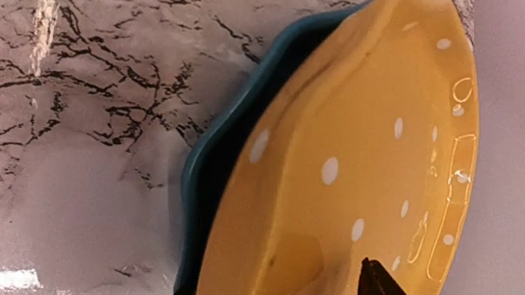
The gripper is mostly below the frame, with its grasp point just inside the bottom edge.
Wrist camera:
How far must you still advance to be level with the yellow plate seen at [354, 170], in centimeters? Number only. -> 3.7
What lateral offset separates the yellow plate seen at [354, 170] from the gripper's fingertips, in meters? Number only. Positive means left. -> -0.027
